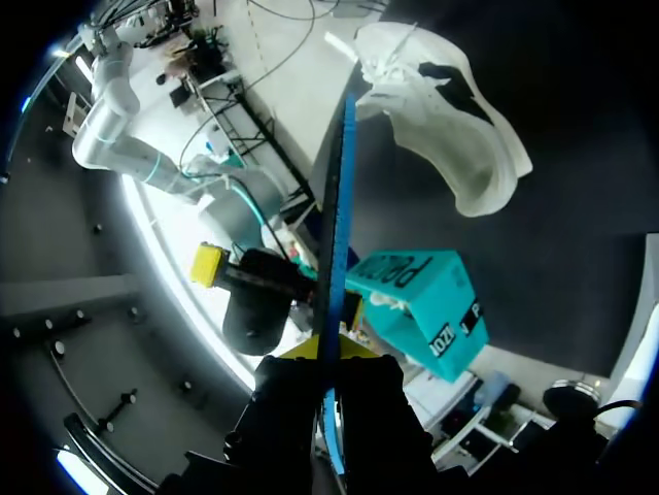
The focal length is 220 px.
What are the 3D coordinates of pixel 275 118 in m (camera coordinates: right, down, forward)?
(-0.771, -1.894, 2.569)

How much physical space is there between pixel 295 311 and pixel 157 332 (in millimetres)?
2135

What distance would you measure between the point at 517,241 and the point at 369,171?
359mm

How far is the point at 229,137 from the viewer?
2367 millimetres

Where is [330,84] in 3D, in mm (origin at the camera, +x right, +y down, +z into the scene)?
(-2, -1332, 1341)

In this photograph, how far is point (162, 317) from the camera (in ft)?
7.780

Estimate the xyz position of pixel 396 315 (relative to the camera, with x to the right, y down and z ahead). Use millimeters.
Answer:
(258, 240, 794)

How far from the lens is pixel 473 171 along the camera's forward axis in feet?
0.621

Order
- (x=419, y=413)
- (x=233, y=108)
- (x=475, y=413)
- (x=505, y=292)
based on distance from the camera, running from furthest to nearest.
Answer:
(x=233, y=108) > (x=419, y=413) > (x=475, y=413) > (x=505, y=292)

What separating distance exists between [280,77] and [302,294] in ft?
8.362

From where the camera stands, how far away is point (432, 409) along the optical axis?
6.763 ft

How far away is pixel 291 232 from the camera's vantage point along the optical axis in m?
2.585

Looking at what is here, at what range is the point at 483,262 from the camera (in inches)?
13.21

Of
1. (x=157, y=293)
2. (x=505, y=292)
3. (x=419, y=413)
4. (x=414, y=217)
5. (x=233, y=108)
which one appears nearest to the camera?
(x=505, y=292)

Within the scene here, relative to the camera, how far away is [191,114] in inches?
104.39

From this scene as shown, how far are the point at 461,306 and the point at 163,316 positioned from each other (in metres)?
3.458

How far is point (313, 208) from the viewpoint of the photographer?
282.6cm

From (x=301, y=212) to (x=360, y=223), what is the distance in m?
2.164

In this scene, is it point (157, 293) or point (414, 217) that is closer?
point (414, 217)

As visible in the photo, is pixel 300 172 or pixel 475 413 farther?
pixel 300 172

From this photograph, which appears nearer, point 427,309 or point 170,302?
point 427,309

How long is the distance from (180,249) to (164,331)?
4.203 ft

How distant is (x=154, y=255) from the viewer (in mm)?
2359
